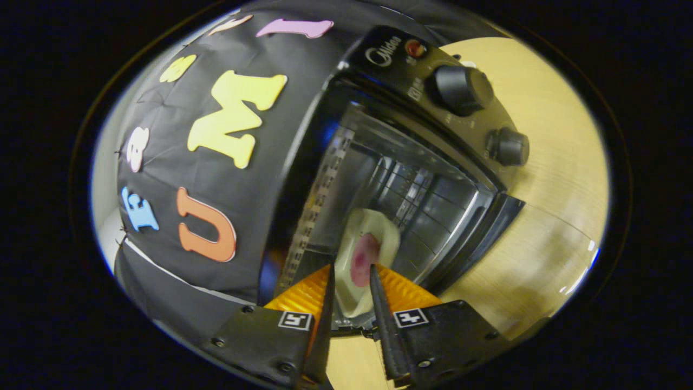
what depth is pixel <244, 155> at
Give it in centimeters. 41.2 centimeters.
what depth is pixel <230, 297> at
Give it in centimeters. 52.8 centimeters.
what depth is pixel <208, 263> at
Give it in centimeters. 47.3 centimeters.
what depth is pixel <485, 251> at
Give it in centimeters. 13.2 centimeters.
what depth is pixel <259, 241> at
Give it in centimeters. 49.6 centimeters.
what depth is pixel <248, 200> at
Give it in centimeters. 44.8 centimeters.
